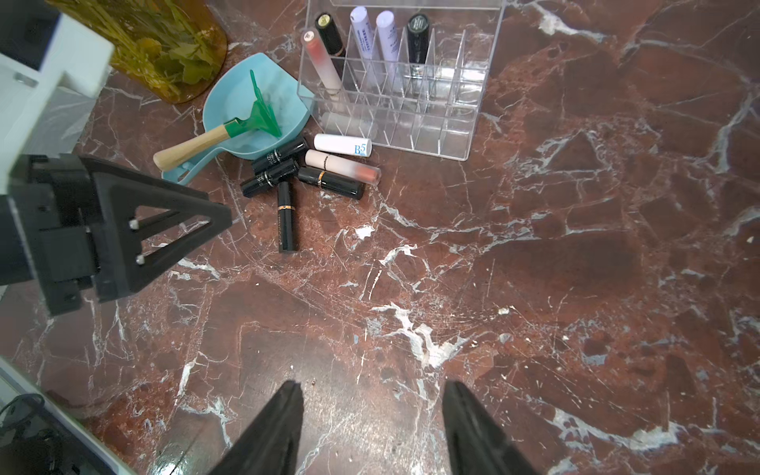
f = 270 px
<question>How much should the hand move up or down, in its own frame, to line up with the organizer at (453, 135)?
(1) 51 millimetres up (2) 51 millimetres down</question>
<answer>1</answer>
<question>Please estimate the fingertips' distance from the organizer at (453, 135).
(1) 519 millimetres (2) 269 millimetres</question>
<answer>2</answer>
